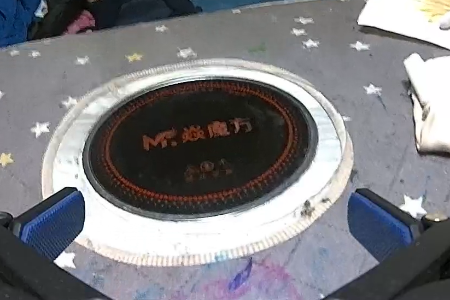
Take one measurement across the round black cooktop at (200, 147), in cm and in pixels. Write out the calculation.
Actual size ≈ 23.0 cm
Opposite edges: (83, 163), (315, 132)
Size in pixels = sqrt((315 - 83)^2 + (163 - 132)^2) = 234 px
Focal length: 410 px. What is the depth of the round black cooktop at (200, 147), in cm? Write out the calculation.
Distance from the camera = focal length * actual size / size in pixels = 410 * 23.0 / 234 = 40.3 cm
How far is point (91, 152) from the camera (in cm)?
39.6
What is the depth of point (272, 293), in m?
0.245
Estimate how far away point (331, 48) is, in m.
0.546
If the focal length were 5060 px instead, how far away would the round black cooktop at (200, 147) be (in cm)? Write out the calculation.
Distance from the camera = focal length * actual size / size in pixels = 5060 * 23.0 / 234 = 497.4 cm
